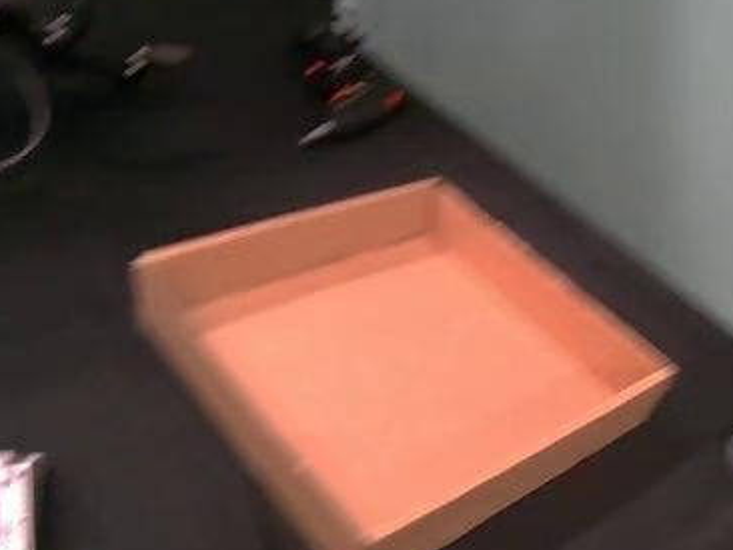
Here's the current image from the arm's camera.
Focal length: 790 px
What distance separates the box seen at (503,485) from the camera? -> about 0.345 metres
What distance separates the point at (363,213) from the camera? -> about 0.490 metres
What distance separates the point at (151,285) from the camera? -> about 0.403 metres
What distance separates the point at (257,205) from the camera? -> about 0.536 metres
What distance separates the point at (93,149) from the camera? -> about 0.554 metres
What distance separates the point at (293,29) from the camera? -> about 0.774 metres
